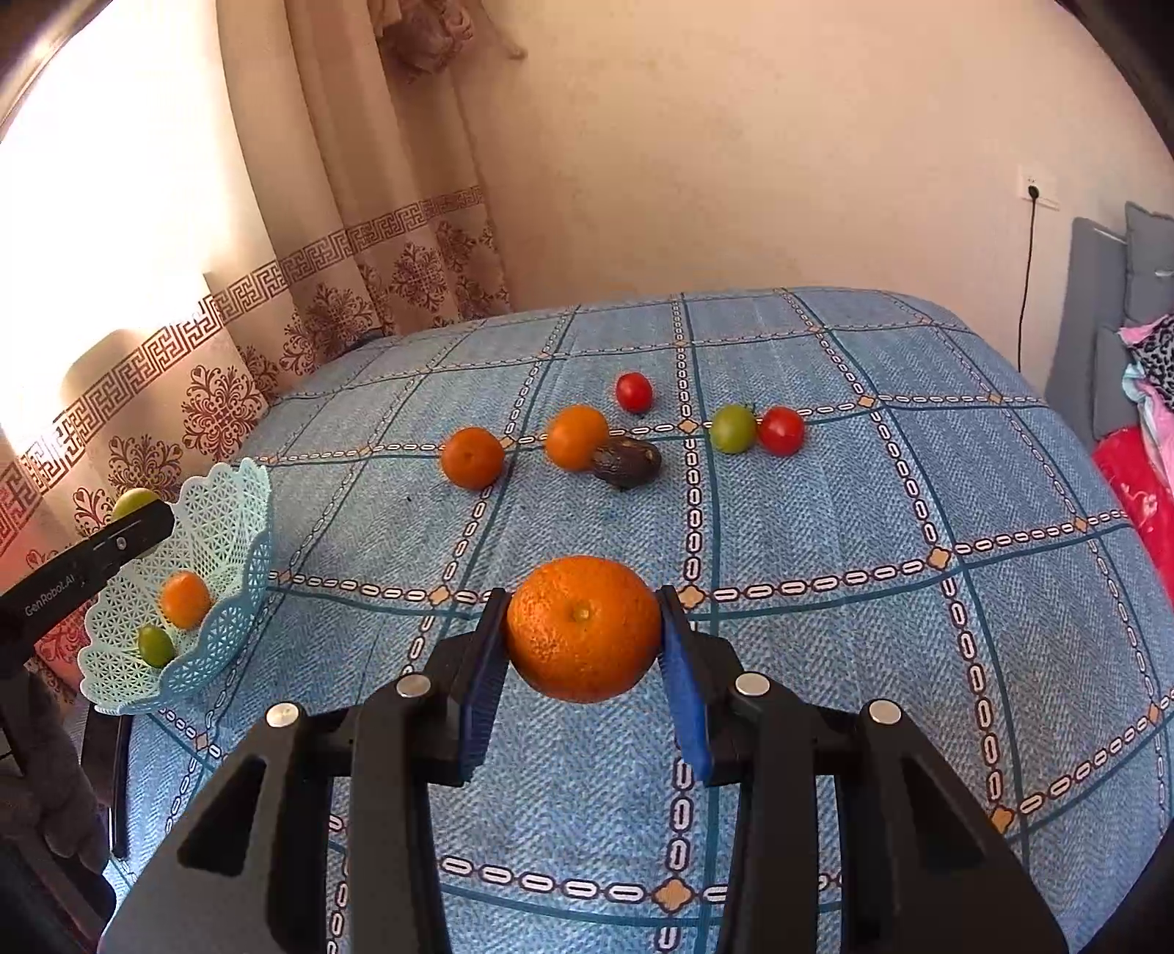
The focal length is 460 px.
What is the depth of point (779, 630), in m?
0.170
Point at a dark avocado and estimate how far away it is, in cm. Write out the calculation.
Position in the image: (626, 461)
Edges: (595, 454), (658, 473)
Size in pixels = √((658 - 595)² + (473 - 454)²) = 66 px
True size ≈ 3.5 cm
Depth = focal length × true size / size in pixels = 460 × 3.5 / 66 = 24.4 cm
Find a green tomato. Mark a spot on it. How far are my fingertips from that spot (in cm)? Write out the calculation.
Where the fingertips would meet: pixel (585, 610), depth ≈ 12.9 cm
Green tomato: pixel (732, 428), depth ≈ 24.7 cm
Forward = object depth - fingertip depth = 24.7 - 12.9 = 11.8 cm
Right of the fingertips ≈ 8.4 cm
Down from the fingertips ≈ -6.9 cm
Total distance = √(forward² + right² + down²) = √(11.8² + 8.4² + (-6.9)²) = 16.0 cm
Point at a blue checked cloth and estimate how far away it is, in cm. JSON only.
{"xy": [844, 661], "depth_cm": 15.0}
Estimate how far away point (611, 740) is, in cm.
15.2
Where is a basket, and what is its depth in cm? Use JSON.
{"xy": [221, 529], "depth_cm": 27.2}
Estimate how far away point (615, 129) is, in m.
0.795
